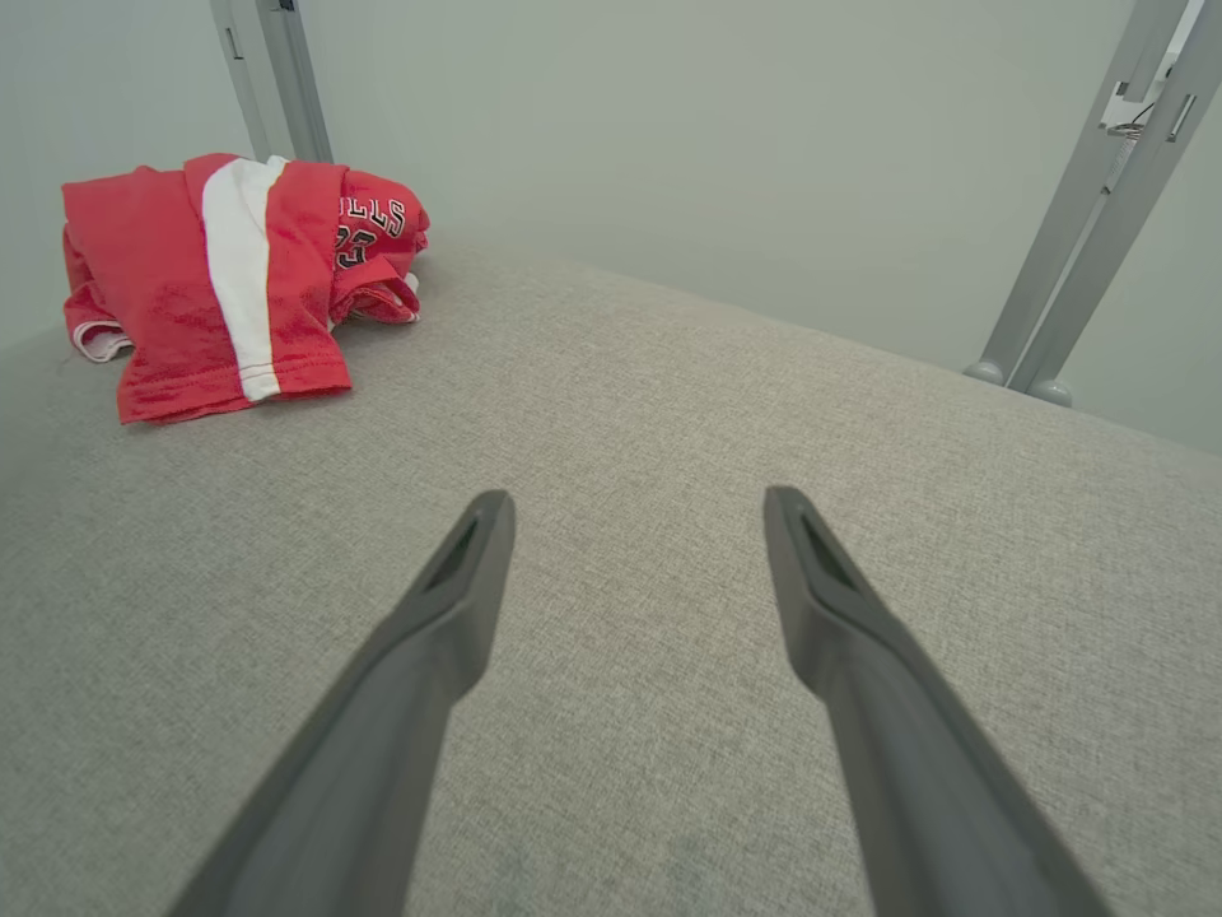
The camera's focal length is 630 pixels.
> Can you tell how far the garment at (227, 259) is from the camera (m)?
0.317 m
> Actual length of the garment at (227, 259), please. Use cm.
23.3 cm
